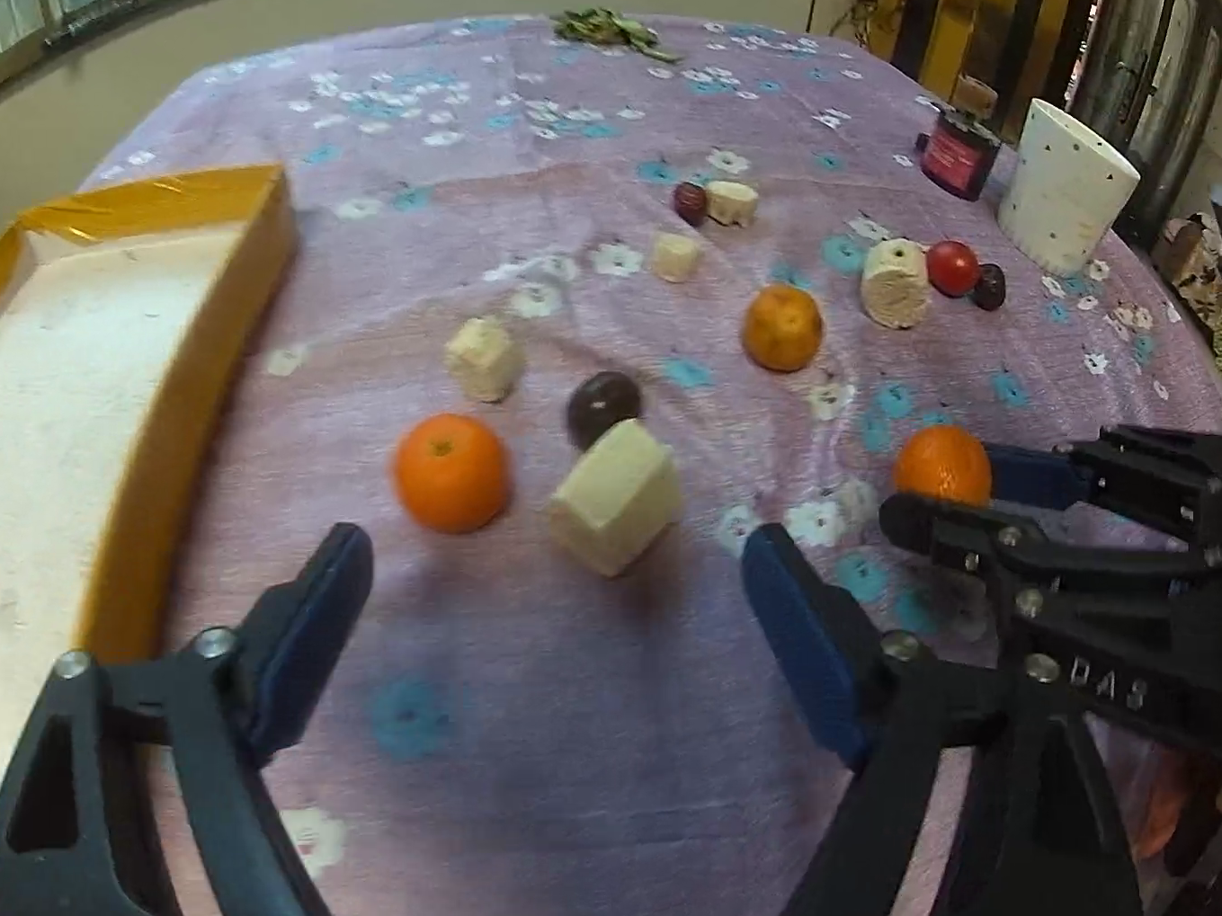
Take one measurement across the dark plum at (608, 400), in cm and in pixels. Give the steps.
Actual size: about 2.7 cm
Endpoints: (565, 428), (637, 383)
Size in the image = sqrt((637 - 565)^2 + (428 - 383)^2) = 85 px
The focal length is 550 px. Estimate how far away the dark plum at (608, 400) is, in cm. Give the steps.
Distance from the camera = focal length * actual size / size in the image = 550 * 2.7 / 85 = 17.5 cm
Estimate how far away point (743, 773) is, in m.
0.11
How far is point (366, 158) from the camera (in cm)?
31.5
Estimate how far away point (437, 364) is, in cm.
20.4
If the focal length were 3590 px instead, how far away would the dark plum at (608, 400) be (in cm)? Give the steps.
Distance from the camera = focal length * actual size / size in the image = 3590 * 2.7 / 85 = 114.0 cm
